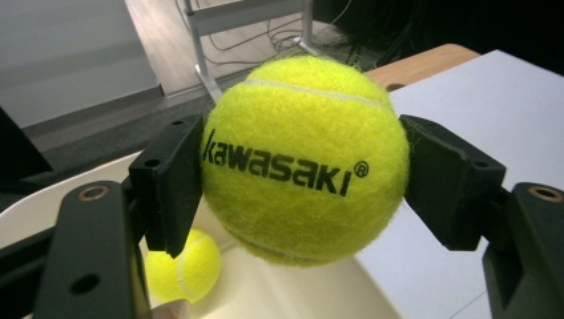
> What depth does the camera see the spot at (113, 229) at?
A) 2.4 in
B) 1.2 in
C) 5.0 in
A
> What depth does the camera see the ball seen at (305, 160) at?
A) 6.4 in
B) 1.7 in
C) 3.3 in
C
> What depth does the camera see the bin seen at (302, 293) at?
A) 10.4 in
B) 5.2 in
A
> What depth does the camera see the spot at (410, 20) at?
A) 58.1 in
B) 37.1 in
A
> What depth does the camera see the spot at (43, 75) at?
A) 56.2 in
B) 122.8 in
A
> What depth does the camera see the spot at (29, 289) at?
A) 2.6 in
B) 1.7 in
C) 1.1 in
A
